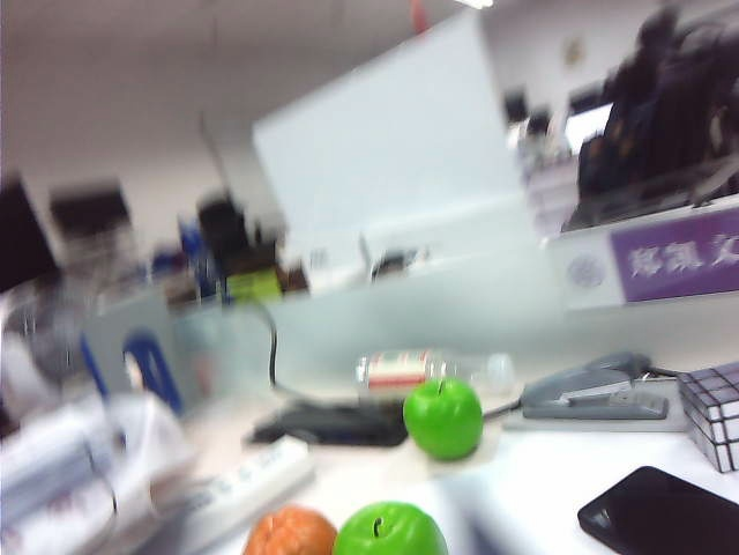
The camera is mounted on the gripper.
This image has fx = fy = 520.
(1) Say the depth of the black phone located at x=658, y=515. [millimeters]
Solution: Roughly 365 mm from the viewpoint.
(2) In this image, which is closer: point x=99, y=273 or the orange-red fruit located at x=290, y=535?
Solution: The orange-red fruit located at x=290, y=535 is in front.
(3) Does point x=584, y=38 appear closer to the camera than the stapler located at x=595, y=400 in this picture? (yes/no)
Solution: No
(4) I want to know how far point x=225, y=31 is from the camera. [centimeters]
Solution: The camera is 491.6 cm from point x=225, y=31.
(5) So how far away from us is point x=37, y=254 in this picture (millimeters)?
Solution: The depth is 1388 mm.
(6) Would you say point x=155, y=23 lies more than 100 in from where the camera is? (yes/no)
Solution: Yes
